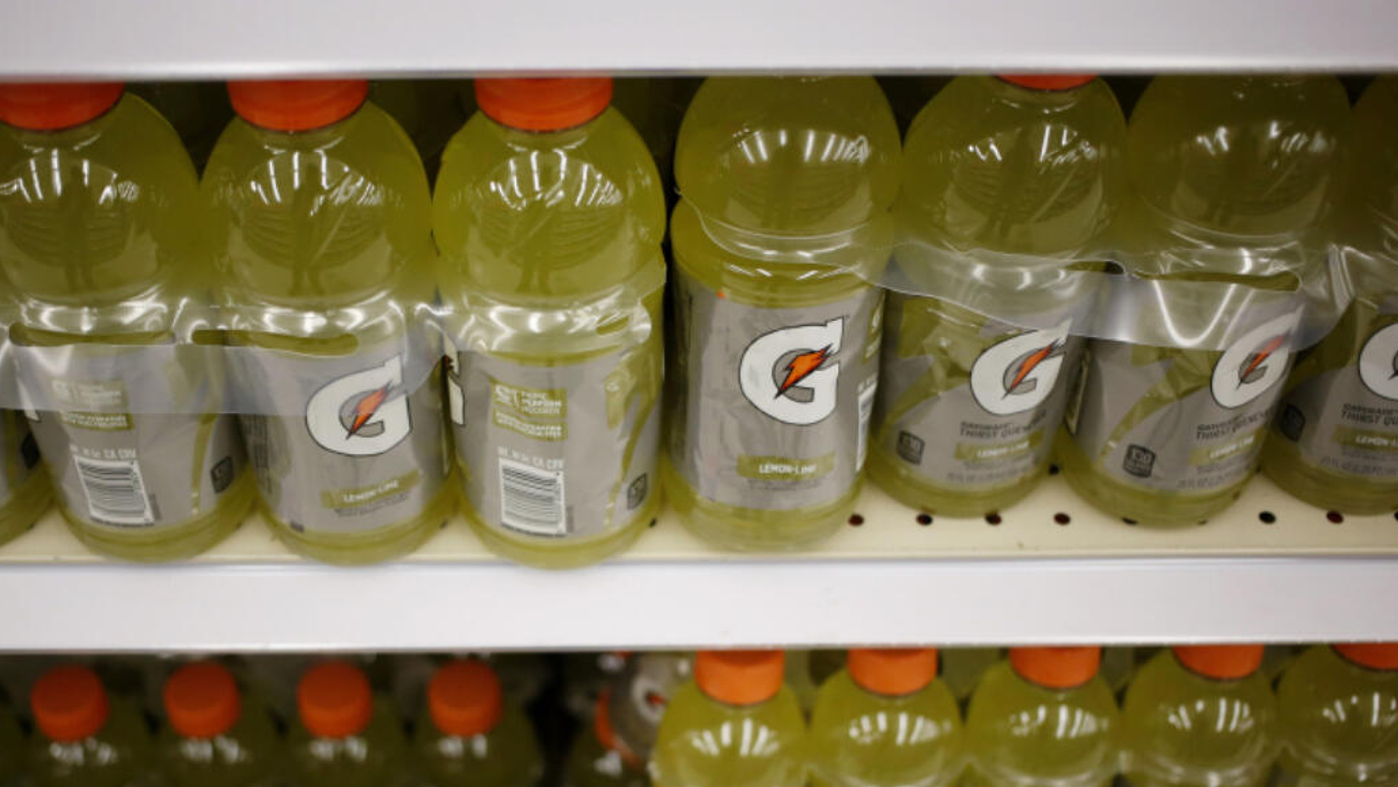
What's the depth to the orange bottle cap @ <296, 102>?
approx. 76.6 cm

